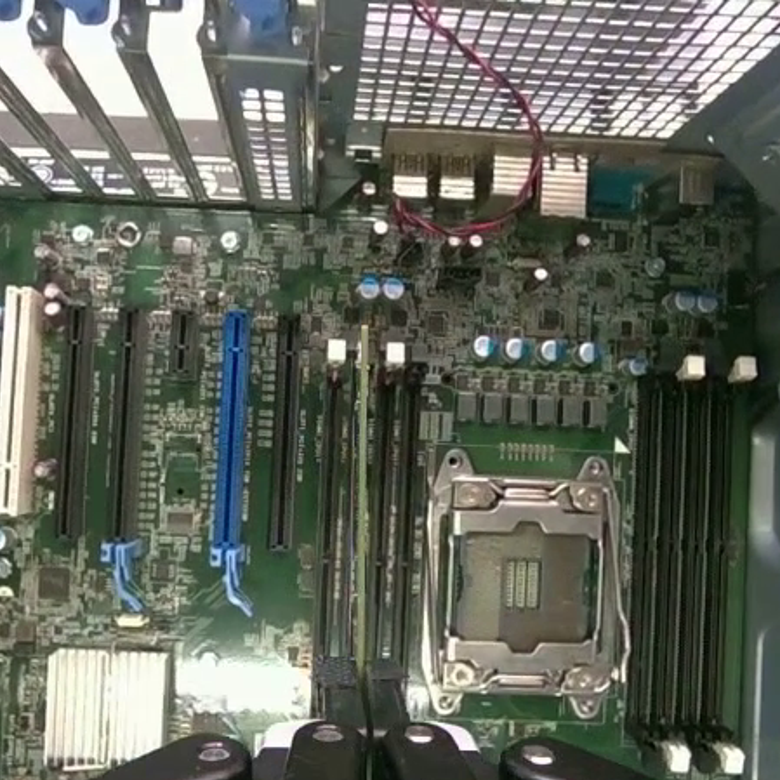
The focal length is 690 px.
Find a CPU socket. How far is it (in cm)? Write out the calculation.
Location: (525, 617)
Endpoints: (523, 694), (529, 478)
Size in the image = √((529 − 523)² + (694 − 478)²) = 216 px
Real size ≈ 8.3 cm
Distance from the camera = focal length × real size / size in the image = 690 × 8.3 / 216 = 26.5 cm
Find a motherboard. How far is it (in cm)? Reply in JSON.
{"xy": [254, 447], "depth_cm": 26.8}
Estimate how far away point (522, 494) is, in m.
0.266
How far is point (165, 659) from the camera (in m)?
0.260
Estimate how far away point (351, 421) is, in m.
0.268
